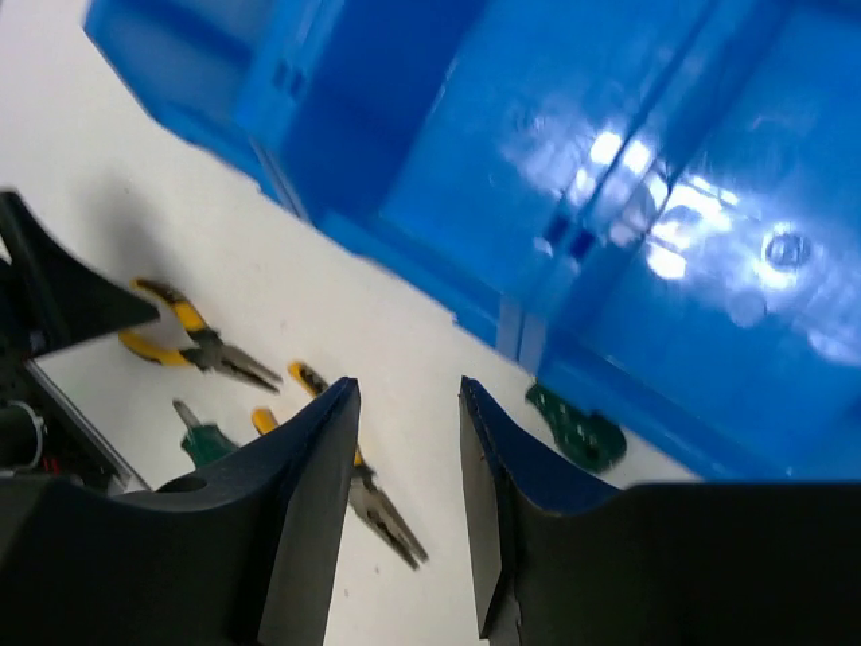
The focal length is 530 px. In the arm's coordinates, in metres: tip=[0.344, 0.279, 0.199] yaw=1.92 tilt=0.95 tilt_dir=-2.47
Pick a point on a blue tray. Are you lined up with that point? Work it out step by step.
Blue tray: pixel (616, 182)
Where the gripper would land if it went straight down: (516, 365)
Error right in the image ≈ 0.050 m
Error up in the image ≈ 0.071 m
Image right, in the arm's axes = (cos(yaw), sin(yaw)) = (cos(1.92), sin(1.92)) = (-0.342, 0.940)
Image up, in the arm's axes = (-sin(yaw), cos(yaw)) = (-0.940, -0.342)
Move = error right · image right + error up · image up = 0.050 · (-0.342, 0.940) + 0.071 · (-0.940, -0.342) = (-0.084, 0.023) m
Target = tip + move = (0.344, 0.279) + (-0.084, 0.023) = (0.260, 0.302) m
Length of the move = √((-0.084)² + 0.023²) = 0.087 m
Lined up (within 0.02 m)? 0.087 ≥ 0.02, so no
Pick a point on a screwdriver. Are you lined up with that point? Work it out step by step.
Screwdriver: pixel (205, 443)
Where the gripper would land if it went straight down: (516, 365)
Error right in the image ≈ -0.254 m
Error up in the image ≈ -0.071 m
Image right, in the arm's axes = (cos(yaw), sin(yaw)) = (cos(1.92), sin(1.92)) = (-0.342, 0.940)
Image up, in the arm's axes = (-sin(yaw), cos(yaw)) = (-0.940, -0.342)
Move = error right · image right + error up · image up = -0.254 · (-0.342, 0.940) + (-0.071) · (-0.940, -0.342) = (0.154, -0.214) m
Target = tip + move = (0.344, 0.279) + (0.154, -0.214) = (0.498, 0.065) m
Length of the move = √(0.154² + (-0.214)²) = 0.264 m
Lined up (within 0.02 m)? 0.264 ≥ 0.02, so no
